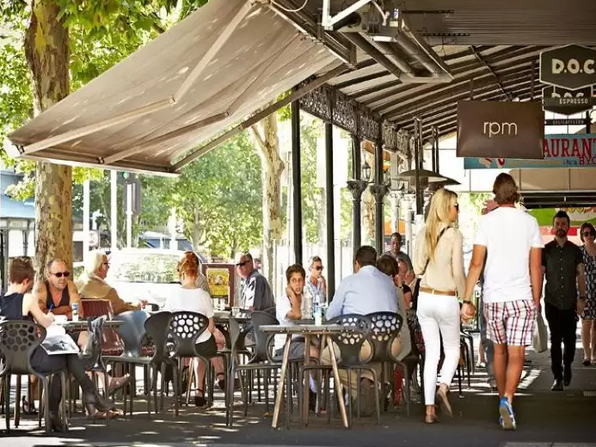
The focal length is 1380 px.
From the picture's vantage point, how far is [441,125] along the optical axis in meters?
30.4

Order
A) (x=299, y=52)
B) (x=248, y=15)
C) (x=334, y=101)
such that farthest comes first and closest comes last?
(x=334, y=101) > (x=299, y=52) > (x=248, y=15)

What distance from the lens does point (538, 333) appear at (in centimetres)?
1321

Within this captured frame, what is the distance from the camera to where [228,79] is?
13.0 m

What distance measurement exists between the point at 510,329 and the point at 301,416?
2.10m

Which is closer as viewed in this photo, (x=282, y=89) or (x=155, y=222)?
(x=282, y=89)

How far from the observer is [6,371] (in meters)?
11.6

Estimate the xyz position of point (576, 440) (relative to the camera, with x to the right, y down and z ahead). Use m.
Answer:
(2.16, 1.68, 10.71)

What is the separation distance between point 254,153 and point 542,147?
128 ft

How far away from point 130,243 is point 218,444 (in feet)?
114

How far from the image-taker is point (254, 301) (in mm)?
16151

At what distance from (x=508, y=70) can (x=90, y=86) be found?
13.4 meters

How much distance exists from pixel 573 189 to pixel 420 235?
62.0 ft

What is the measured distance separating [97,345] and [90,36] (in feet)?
12.7

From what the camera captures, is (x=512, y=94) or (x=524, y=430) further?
(x=512, y=94)

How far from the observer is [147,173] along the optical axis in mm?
15672

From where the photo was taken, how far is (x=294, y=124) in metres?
16.9

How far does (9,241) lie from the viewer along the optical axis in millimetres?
54102

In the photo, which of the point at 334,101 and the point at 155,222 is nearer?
the point at 334,101

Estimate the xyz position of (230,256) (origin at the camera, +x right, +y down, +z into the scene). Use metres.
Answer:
(-3.09, 1.51, 62.87)

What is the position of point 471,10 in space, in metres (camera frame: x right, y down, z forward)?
(1.70, -2.09, 13.52)

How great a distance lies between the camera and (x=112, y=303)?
15.4 meters

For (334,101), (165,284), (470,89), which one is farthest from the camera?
(165,284)
